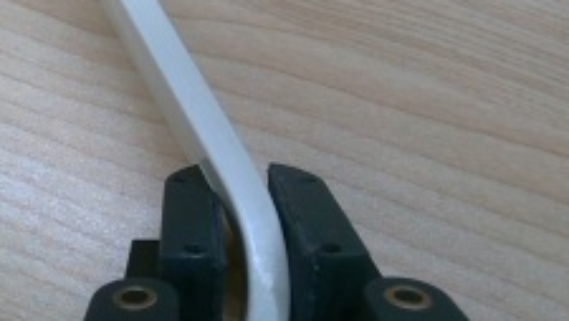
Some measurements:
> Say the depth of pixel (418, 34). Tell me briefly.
About 0.147 m from the camera.
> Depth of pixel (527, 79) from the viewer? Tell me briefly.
Estimated at 0.148 m.
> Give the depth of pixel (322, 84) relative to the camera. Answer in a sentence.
That's 0.135 m.
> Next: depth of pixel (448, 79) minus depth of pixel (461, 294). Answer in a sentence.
Pixel (448, 79) is farther by 0.021 m.
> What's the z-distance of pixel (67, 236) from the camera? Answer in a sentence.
It's 0.107 m away.
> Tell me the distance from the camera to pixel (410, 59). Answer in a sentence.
It's about 0.143 m away.
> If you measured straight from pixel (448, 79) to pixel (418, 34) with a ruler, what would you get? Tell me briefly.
approx 0.014 m
